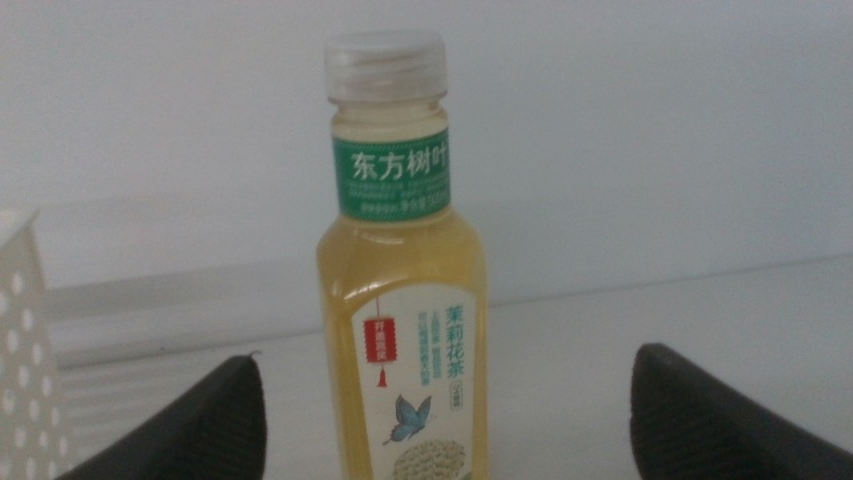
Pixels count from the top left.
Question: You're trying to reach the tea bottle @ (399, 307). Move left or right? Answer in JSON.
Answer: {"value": "left"}

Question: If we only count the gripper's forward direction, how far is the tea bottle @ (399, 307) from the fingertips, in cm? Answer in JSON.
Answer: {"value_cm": 9}

